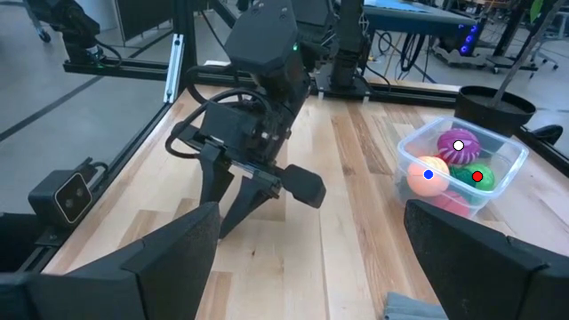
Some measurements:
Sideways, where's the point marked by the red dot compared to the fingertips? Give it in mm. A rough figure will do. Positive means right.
+252

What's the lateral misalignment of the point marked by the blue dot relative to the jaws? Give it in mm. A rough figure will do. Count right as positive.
+154

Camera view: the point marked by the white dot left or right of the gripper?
right

